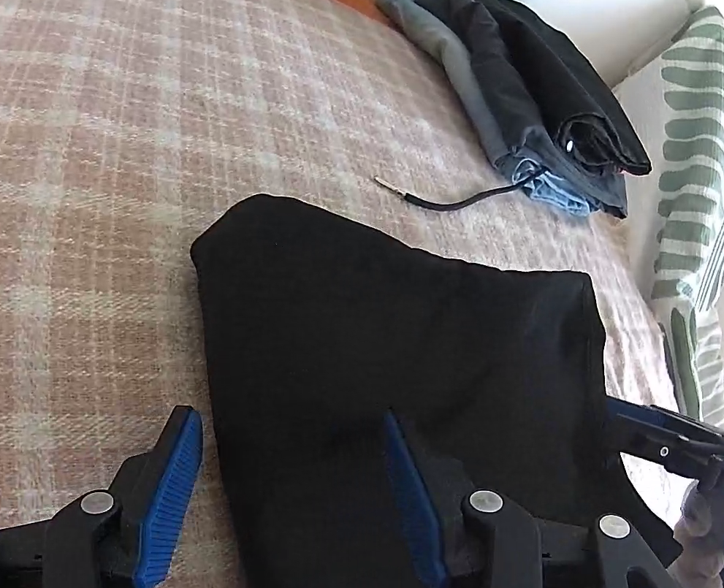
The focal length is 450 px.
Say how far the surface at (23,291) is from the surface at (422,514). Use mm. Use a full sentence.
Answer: Taking depth into account, the surface at (23,291) and the surface at (422,514) are 125 millimeters apart.
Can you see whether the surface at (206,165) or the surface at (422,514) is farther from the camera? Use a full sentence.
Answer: Between the surface at (206,165) and the surface at (422,514), the object deeper in the scene is the surface at (206,165).
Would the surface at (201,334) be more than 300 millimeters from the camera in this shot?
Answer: no
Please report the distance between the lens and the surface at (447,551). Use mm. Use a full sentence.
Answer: The distance from the camera to the surface at (447,551) comes out to 68 millimeters.
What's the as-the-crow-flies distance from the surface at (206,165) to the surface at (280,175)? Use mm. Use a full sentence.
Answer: distance from the surface at (206,165) to the surface at (280,175) is roughly 36 millimeters
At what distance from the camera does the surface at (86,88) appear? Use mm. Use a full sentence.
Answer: The surface at (86,88) appears at a camera distance of 152 millimeters.
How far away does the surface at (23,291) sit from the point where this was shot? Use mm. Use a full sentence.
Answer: The surface at (23,291) appears at a camera distance of 108 millimeters.
